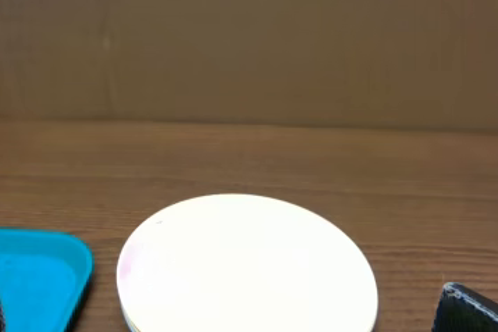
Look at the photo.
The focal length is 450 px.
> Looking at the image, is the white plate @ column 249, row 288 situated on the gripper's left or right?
right
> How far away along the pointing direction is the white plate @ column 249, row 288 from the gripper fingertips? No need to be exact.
18 cm
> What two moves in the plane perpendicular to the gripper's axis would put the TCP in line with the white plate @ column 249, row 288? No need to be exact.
right 2 cm; down 16 cm
